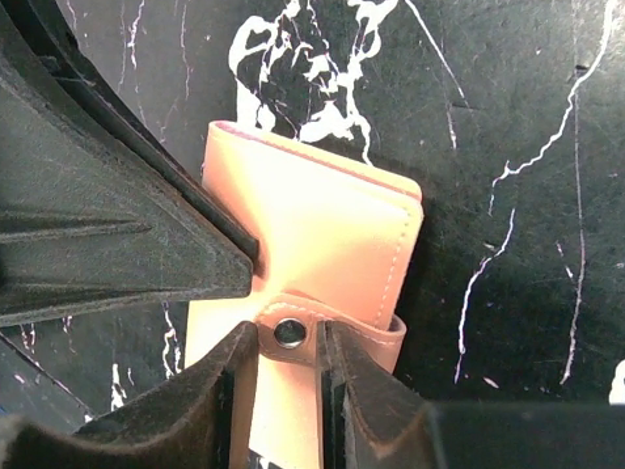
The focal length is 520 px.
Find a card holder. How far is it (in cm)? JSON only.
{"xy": [334, 220], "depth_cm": 14.3}
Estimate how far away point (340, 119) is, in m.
0.153
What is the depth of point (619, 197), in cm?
11.8
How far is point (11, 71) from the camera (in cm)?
10.6
